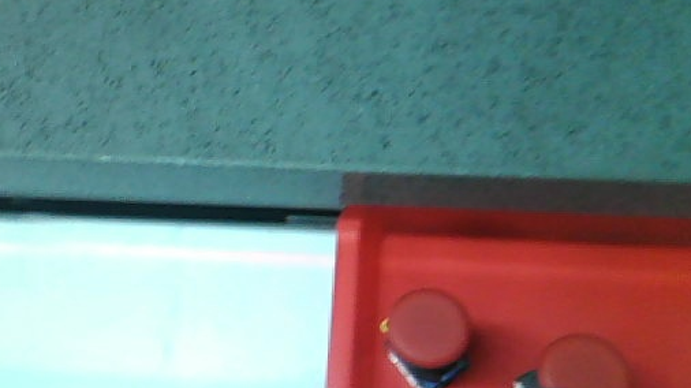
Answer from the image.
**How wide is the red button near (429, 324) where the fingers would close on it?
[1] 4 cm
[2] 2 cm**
[1]

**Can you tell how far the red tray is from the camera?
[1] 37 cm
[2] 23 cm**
[1]

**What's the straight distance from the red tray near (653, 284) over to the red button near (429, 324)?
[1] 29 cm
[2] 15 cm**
[2]

